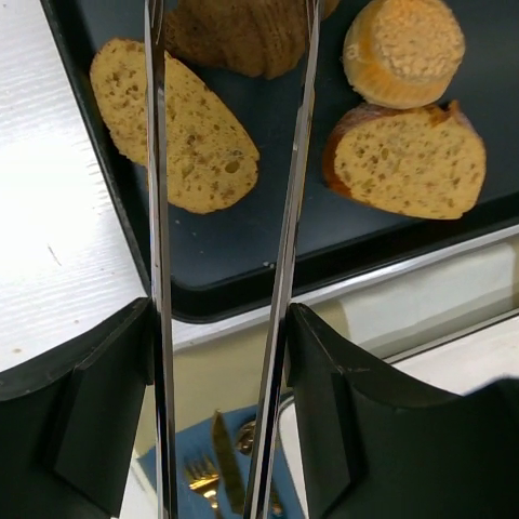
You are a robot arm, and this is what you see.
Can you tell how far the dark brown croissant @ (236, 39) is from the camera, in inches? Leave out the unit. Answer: 8.5
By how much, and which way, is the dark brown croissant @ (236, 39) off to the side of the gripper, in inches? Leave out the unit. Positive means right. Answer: 0.2
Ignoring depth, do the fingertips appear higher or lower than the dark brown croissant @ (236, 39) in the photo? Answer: lower
